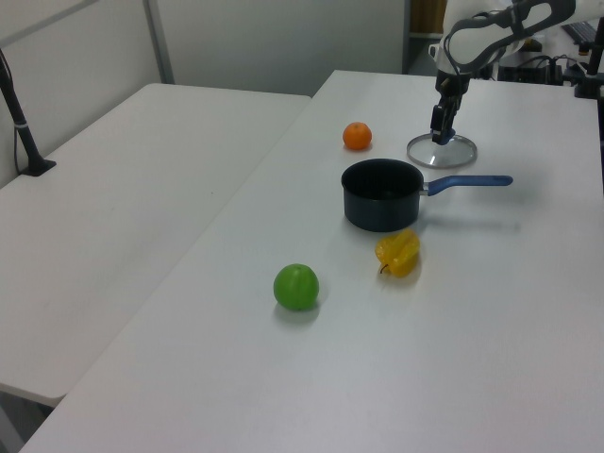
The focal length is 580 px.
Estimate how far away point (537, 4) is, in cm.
100.8
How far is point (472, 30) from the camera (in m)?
1.101
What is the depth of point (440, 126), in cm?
133.1
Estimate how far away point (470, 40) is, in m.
1.105
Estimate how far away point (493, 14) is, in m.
1.145
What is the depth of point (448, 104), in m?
1.322
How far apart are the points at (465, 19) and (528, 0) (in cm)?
18.5
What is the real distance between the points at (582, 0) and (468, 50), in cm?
21.1
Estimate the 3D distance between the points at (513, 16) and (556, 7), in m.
0.075
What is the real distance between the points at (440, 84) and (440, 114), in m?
0.069
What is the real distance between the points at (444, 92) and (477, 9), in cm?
19.2
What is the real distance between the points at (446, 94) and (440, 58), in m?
0.085
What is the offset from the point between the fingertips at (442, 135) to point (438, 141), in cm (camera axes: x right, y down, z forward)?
-1.9, 2.0, -4.0
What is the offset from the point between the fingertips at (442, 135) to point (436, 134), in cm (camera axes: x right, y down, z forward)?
-2.5, 0.5, -4.8
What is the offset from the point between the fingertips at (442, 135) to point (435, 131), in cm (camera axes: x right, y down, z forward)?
-2.8, -0.1, -5.0
